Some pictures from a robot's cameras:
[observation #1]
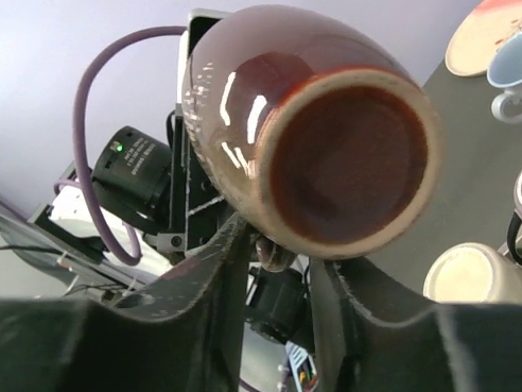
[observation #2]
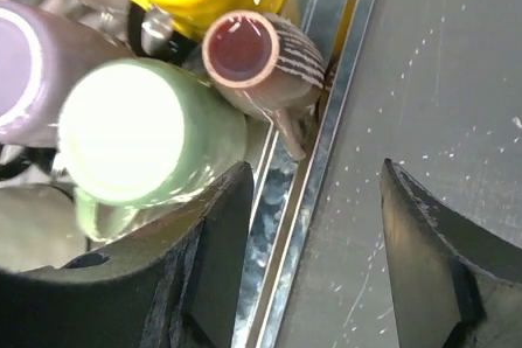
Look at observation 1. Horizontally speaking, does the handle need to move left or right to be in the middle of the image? left
